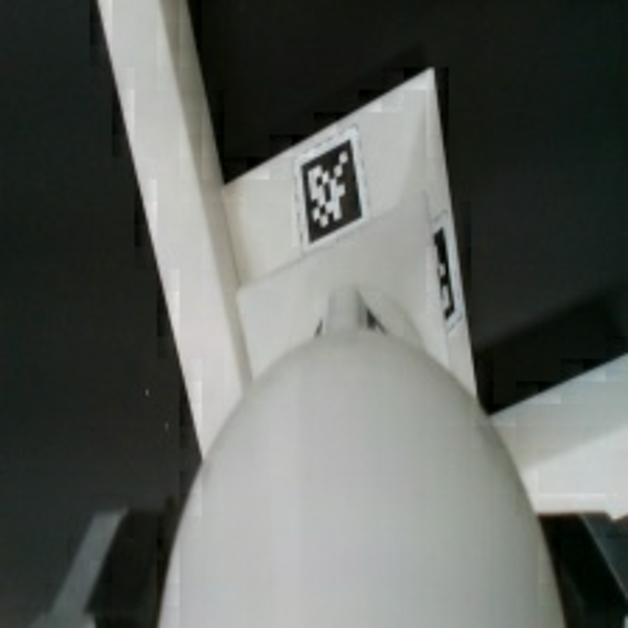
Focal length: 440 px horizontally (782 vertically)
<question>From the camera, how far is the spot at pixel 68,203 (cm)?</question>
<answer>19.1 centimeters</answer>
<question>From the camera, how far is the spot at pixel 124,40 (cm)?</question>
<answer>15.0 centimeters</answer>
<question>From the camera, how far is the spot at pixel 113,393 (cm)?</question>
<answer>20.4 centimeters</answer>
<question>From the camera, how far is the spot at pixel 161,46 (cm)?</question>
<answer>15.0 centimeters</answer>
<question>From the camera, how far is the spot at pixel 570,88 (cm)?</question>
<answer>17.3 centimeters</answer>
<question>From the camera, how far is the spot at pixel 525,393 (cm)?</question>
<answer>19.3 centimeters</answer>
